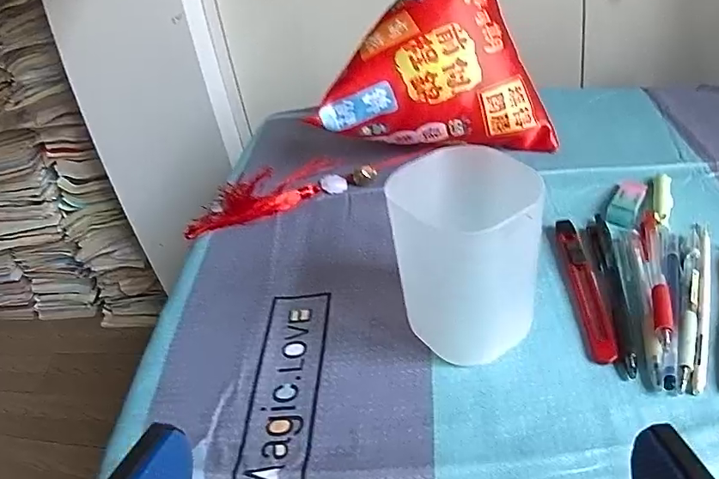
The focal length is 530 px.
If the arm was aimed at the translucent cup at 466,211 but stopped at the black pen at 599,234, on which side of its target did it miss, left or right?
right
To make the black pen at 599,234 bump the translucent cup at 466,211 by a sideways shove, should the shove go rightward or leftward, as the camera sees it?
leftward
